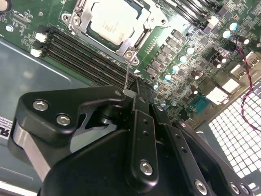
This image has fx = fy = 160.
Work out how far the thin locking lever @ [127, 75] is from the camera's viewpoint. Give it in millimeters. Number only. 210
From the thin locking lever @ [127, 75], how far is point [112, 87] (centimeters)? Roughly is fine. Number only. 10
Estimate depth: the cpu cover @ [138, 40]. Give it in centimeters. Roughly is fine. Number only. 19
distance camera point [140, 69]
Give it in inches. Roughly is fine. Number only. 8
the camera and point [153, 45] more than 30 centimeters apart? Nope.
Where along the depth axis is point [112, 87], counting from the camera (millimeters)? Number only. 113
